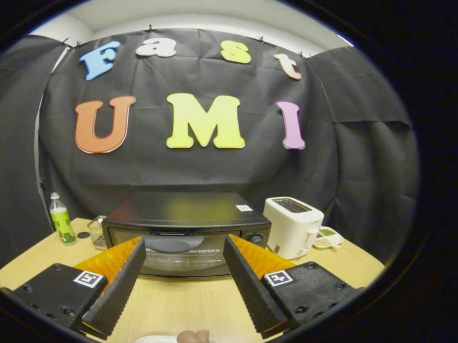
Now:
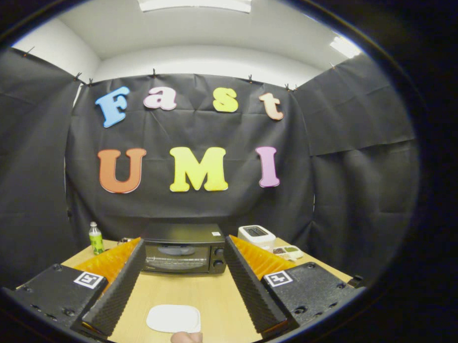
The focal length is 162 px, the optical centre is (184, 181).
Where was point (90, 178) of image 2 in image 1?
[64, 138]
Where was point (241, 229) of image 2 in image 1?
[270, 201]
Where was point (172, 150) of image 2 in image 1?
[169, 97]
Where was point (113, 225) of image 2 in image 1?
[90, 197]
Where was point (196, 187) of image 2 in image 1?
[203, 142]
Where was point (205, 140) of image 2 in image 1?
[213, 87]
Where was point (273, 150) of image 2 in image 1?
[295, 107]
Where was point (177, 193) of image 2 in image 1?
[176, 151]
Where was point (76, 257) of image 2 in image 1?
[42, 244]
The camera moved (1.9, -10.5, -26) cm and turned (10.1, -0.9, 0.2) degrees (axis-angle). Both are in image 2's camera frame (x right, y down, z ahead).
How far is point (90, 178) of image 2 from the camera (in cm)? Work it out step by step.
In image 1: (64, 138)
Lens distortion: too large to triangulate
Depth by eye ≈ 92.5 cm
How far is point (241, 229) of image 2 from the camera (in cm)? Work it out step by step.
In image 1: (270, 201)
Lens distortion: too large to triangulate
Depth by eye ≈ 69.3 cm
